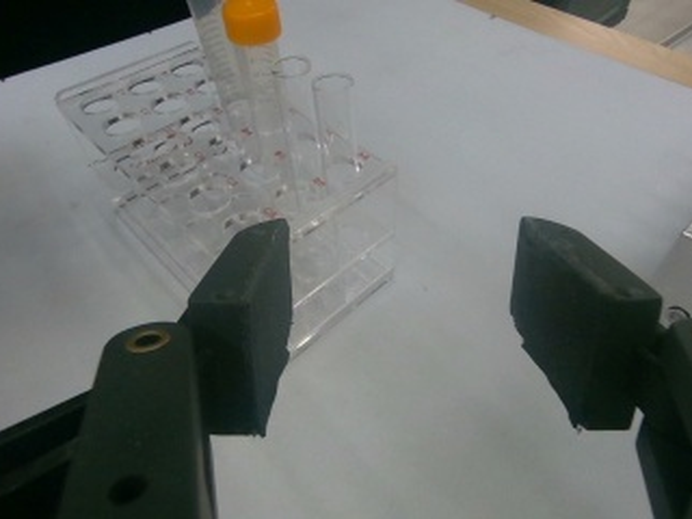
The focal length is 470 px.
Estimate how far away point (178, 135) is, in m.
0.21
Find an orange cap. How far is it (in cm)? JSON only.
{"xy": [249, 22], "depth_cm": 16.9}
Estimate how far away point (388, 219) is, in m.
0.26
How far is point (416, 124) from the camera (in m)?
0.33
